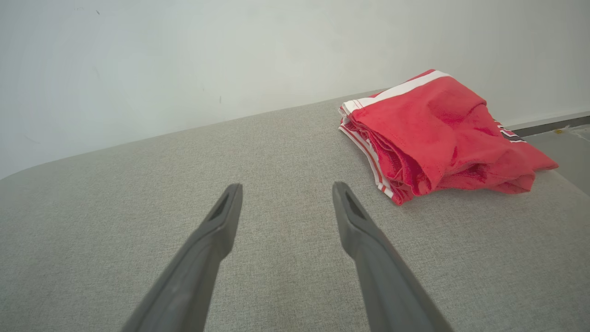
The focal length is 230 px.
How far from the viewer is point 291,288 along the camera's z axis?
198 millimetres

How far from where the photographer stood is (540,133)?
750 millimetres

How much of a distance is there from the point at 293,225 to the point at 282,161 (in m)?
0.11

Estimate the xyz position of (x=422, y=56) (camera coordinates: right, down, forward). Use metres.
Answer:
(0.332, -0.332, 0.581)

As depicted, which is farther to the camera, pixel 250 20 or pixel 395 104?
pixel 250 20

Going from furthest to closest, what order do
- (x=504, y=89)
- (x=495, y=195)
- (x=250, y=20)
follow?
1. (x=504, y=89)
2. (x=250, y=20)
3. (x=495, y=195)

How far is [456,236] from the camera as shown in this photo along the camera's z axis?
0.21 meters

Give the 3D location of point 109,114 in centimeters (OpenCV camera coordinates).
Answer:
(-51.0, -18.6, 59.5)

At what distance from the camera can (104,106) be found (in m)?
0.58

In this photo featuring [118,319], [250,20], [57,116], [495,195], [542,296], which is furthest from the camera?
[57,116]

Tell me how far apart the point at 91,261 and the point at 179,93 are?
0.48 m

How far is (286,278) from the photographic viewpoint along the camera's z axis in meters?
0.20

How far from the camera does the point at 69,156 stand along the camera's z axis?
649 mm

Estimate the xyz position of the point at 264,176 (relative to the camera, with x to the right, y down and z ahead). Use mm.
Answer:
(-42, -9, 299)

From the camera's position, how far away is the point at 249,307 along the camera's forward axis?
0.19 m

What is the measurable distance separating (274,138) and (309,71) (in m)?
0.31

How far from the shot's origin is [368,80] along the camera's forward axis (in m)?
0.61

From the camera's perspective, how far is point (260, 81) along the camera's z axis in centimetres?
58.5

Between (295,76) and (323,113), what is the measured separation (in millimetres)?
230

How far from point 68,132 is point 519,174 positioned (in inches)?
37.82

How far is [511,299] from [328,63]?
574 millimetres

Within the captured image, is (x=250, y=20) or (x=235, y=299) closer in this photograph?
(x=235, y=299)

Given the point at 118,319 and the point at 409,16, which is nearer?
the point at 118,319
